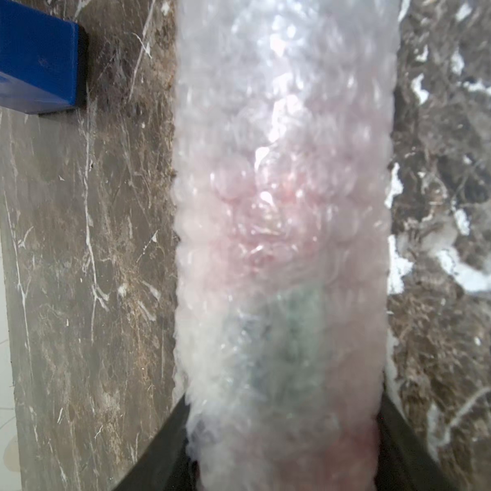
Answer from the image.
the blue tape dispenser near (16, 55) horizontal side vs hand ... Left.
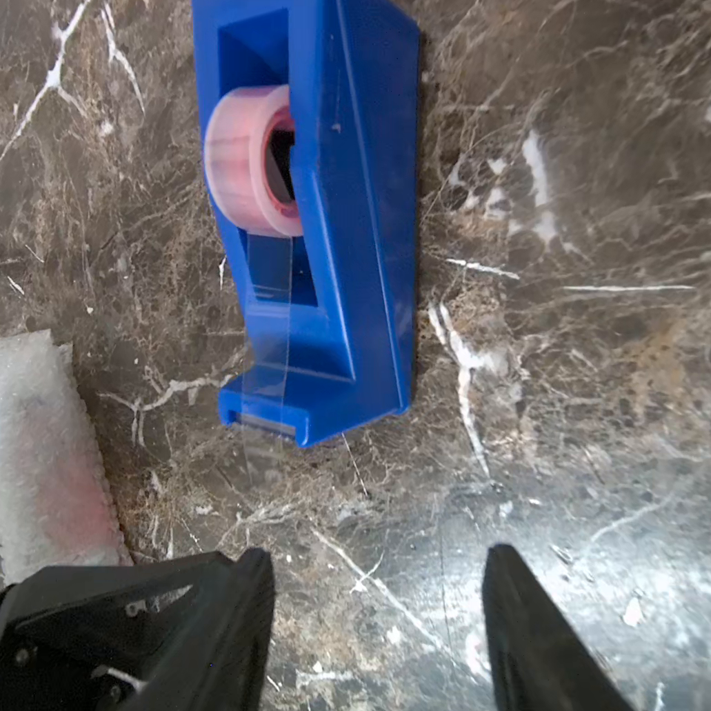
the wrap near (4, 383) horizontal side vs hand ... Left.
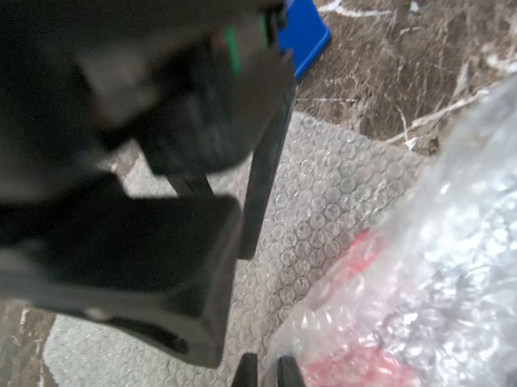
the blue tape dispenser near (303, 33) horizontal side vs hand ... Right.
